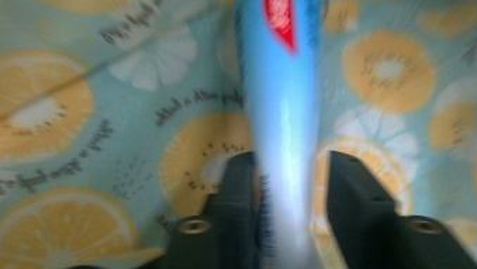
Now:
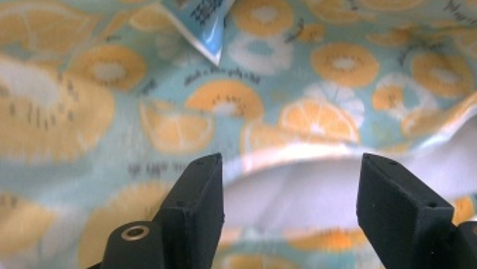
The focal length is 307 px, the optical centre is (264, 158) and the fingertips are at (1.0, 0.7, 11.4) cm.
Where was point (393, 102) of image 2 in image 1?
[459, 132]
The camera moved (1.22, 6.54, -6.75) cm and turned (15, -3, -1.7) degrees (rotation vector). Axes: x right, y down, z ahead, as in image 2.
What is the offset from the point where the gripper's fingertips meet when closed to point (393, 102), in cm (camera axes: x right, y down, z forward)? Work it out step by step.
Match in image 1: (459, 132)
Lens distortion: small
With the camera's turn undone = (459, 132) rotated by (-15, 3, 1.7) degrees = (485, 220)
Shift in y = 220 − 102 = 118 px
Pixels from centre = 220 − 158 = 62 px
Depth = (focal length × move down − pixels from centre × move ahead) / shift = (307 × 6.54 − 62 × (-6.75)) / 118 = (2007.78 − (-418.5)) / 118 = 2426.28 / 118 = 20.6 cm
Right of the camera = (x − centre x) × depth / focal length = (393 − 264) × 20.6 / 307 = 8.7 cm
Down from the camera = (y − centre y) × depth / focal length = (102 − 158) × 20.6 / 307 = -3.8 cm
Offset = (right, down, depth) − fingertips = (8.7, -3.8, 20.6) − (1.0, 0.7, 11.4) = (7.7, -4.5, 9.2) cm
Would closing now pinch that exact spot? no
